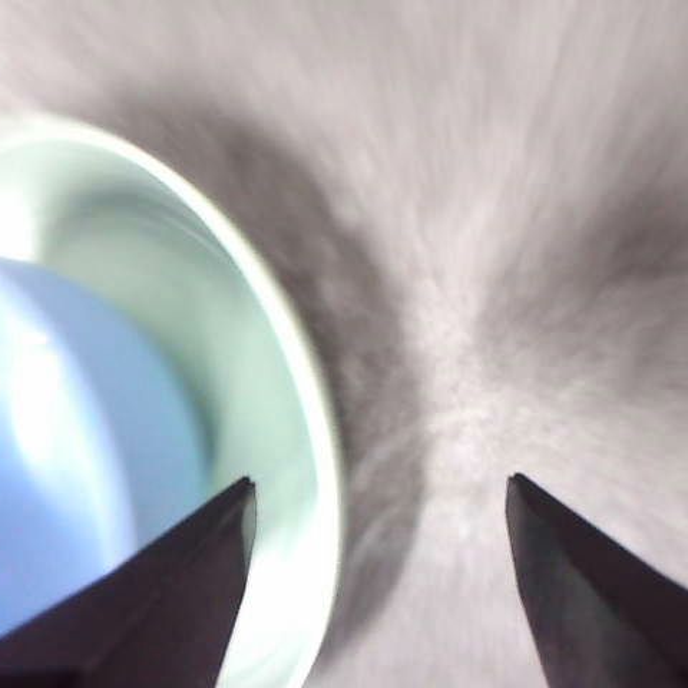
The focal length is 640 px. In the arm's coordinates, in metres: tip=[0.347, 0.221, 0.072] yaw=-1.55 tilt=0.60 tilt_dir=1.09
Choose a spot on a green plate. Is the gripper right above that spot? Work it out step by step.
Green plate: pixel (274, 389)
Going straight down, the gripper lands at: (471, 447)
Offset right in the image ≈ -0.048 m
Offset up in the image ≈ 0.013 m
Image right, in the arm's axes = (cos(yaw), sin(yaw)) = (cos(-1.55), sin(-1.55)) = (0.021, -1.000)
Image up, in the arm's axes = (-sin(yaw), cos(yaw)) = (1.000, 0.021)
Move = offset right · image right + offset up · image up = -0.048 · (0.021, -1.000) + 0.013 · (1.000, 0.021) = (0.012, 0.048) m
Target = tip + move = (0.347, 0.221) + (0.012, 0.048) = (0.359, 0.269) m
Length of the move = √(0.012² + 0.048²) = 0.049 m
Lined up (within 0.02 m)? 0.049 ≥ 0.02, so no
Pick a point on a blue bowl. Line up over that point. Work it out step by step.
Blue bowl: pixel (25, 459)
Going straight down, the gripper lands at: (471, 447)
Offset right in the image ≈ -0.142 m
Offset up in the image ≈ -0.018 m
Image right, in the arm's axes = (cos(yaw), sin(yaw)) = (cos(-1.55), sin(-1.55)) = (0.021, -1.000)
Image up, in the arm's axes = (-sin(yaw), cos(yaw)) = (1.000, 0.021)
Move = offset right · image right + offset up · image up = -0.142 · (0.021, -1.000) + (-0.018) · (1.000, 0.021) = (-0.021, 0.142) m
Target = tip + move = (0.347, 0.221) + (-0.021, 0.142) = (0.326, 0.363) m
Length of the move = √((-0.021)² + 0.142²) = 0.144 m
Lined up to begin with (within 0.02 m)? 0.144 ≥ 0.02, so no
